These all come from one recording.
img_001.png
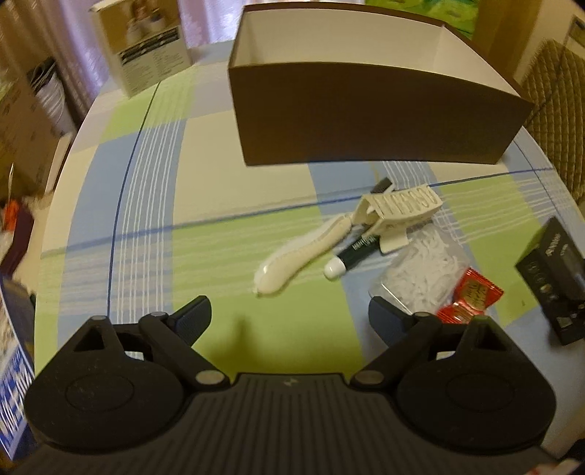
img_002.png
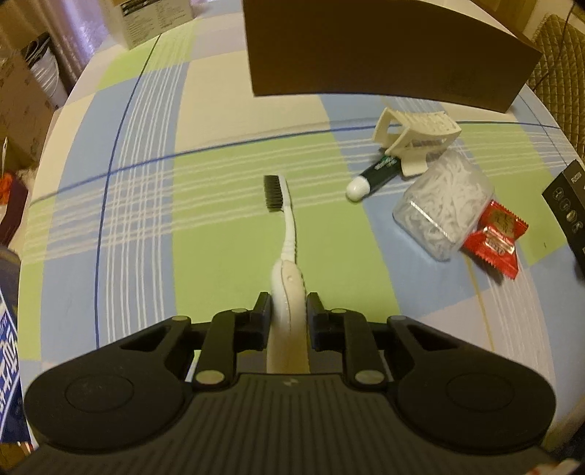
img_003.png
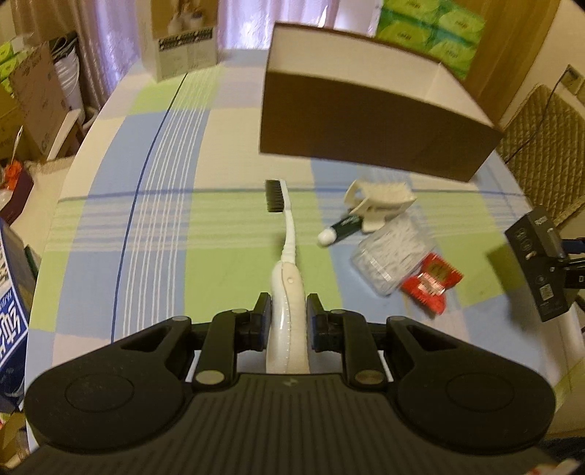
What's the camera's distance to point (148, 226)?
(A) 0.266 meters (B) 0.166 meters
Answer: A
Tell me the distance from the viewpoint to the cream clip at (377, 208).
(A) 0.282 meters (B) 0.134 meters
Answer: A
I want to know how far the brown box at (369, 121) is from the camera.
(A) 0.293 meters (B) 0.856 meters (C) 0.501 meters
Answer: A
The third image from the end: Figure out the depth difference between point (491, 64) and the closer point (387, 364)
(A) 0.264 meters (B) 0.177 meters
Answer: B
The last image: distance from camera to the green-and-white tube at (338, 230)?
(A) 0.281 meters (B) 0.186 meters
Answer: A
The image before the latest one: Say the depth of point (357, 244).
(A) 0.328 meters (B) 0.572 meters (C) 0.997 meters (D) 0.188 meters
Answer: D
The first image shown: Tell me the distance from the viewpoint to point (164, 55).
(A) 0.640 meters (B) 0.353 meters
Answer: B
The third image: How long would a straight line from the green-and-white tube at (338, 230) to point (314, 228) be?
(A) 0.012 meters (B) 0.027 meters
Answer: B
